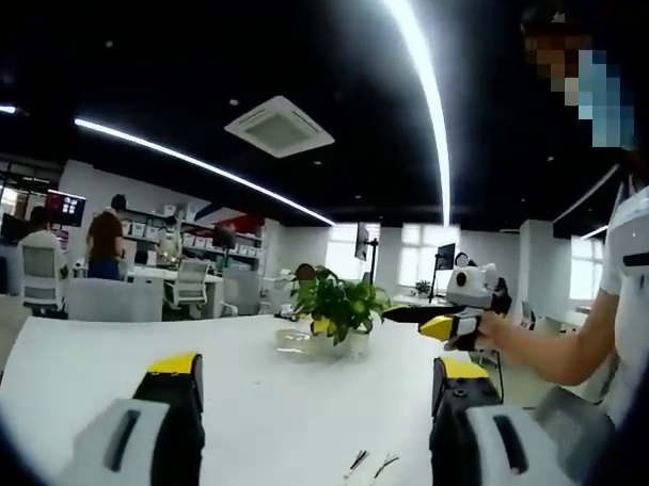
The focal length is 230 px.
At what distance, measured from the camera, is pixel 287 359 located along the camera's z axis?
697 millimetres

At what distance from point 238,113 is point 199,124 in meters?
0.69

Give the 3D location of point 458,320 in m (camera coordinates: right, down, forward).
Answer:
(0.182, 0.102, 0.253)

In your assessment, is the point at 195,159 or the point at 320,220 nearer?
the point at 195,159

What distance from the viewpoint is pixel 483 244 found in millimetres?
4900

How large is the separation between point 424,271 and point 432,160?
333.7cm

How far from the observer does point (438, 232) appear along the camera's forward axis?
5499 millimetres

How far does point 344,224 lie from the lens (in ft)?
21.31

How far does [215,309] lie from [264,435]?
9.365ft

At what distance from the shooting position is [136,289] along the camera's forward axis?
187.8 cm

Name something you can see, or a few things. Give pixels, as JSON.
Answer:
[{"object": "cables", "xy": [354, 466]}, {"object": "white table", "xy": [112, 363]}]

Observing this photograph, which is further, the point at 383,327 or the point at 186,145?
the point at 186,145

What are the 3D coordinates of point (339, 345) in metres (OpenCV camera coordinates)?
(0.057, 0.371, 0.753)

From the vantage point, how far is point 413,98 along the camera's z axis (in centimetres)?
177.1

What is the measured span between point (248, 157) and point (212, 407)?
12.467 ft

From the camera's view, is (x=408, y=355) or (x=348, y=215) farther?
(x=348, y=215)

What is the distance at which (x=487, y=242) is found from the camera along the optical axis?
15.922 feet

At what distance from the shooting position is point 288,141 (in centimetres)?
262.5
